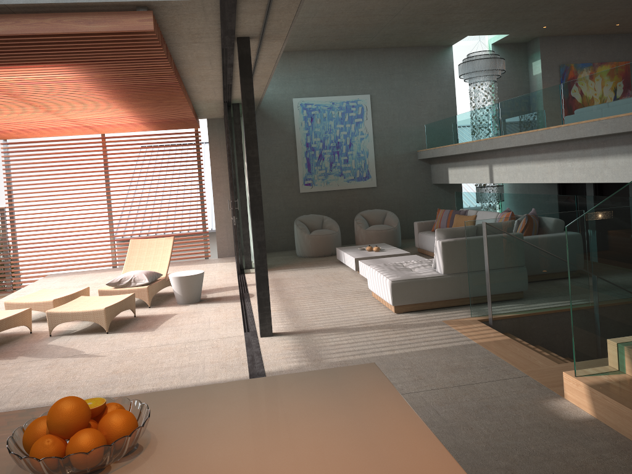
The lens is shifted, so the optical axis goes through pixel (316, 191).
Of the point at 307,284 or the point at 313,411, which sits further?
the point at 307,284

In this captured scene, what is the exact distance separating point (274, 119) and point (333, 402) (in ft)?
34.5

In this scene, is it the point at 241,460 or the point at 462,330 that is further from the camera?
the point at 462,330

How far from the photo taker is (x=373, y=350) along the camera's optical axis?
4.72m

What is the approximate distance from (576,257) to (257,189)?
298 cm

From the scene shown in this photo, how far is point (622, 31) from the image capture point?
1232 cm

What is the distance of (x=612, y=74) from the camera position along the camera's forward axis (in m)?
6.32

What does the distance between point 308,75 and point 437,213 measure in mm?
4245

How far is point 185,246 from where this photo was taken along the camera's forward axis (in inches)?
455

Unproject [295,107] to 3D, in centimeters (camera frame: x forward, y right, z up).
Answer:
(1181, -45, 181)

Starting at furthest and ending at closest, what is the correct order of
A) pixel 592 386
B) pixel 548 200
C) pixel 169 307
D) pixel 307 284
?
pixel 548 200 > pixel 307 284 > pixel 169 307 > pixel 592 386

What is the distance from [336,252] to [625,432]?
6.99 metres

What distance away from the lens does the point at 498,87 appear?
41.4 feet

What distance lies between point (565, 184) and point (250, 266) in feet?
20.3

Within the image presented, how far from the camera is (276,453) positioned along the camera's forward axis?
126 centimetres

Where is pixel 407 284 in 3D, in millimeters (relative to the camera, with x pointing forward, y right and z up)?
(5835, 974, -1001)

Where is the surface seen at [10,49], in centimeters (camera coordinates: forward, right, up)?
(445, -249, 116)

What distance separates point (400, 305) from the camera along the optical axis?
587 centimetres

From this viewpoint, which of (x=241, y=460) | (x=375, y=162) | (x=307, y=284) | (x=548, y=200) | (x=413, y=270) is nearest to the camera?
(x=241, y=460)

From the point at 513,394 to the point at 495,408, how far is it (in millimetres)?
265

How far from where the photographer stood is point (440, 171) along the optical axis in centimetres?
1180

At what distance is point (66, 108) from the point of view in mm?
7672

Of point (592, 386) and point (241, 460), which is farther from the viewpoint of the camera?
point (592, 386)
